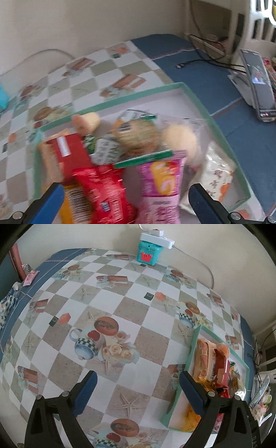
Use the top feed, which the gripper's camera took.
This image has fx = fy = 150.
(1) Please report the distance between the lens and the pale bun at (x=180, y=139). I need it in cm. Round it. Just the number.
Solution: 18
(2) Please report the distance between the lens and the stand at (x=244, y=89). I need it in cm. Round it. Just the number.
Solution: 30
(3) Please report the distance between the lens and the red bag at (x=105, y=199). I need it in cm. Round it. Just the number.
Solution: 13
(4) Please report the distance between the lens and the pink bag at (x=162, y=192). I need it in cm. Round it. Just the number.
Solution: 14
